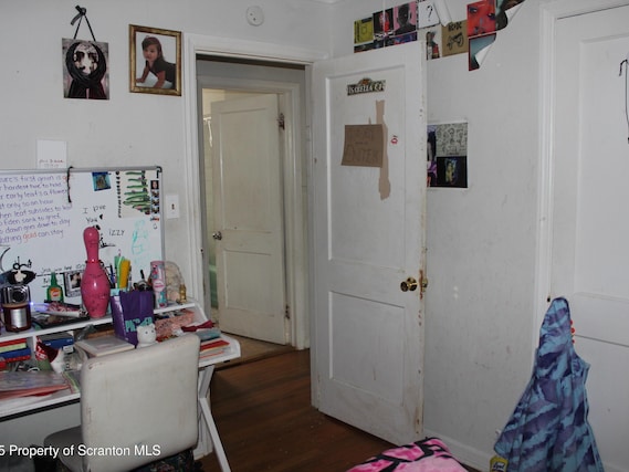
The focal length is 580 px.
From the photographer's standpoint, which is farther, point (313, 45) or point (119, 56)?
point (313, 45)

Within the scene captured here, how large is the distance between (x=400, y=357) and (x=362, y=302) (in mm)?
365

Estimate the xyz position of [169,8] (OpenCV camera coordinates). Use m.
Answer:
(-0.69, -1.08, 2.78)

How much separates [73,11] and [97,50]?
178 millimetres

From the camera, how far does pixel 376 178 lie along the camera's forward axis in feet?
9.91

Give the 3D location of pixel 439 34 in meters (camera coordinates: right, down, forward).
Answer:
(0.60, -0.96, 2.80)

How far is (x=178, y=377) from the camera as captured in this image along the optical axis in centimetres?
213

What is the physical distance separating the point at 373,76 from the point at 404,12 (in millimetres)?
348

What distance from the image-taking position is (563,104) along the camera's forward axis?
2.40 meters

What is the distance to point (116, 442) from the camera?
201 centimetres

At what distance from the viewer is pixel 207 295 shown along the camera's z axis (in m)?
3.98

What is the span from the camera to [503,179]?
263cm

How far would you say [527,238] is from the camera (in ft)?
8.38

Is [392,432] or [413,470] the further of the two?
[392,432]

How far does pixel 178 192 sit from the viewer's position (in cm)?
291

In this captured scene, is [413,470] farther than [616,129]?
No

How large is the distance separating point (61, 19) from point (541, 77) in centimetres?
204

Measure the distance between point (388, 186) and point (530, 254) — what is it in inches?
30.7

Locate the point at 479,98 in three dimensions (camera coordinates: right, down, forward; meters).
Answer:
(0.76, -0.63, 2.68)

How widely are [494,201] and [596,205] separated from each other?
0.45 m

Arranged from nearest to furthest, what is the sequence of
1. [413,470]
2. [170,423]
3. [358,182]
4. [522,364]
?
1. [413,470]
2. [170,423]
3. [522,364]
4. [358,182]

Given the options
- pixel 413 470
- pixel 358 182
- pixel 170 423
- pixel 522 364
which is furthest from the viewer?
pixel 358 182

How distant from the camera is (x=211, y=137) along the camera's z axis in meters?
5.08
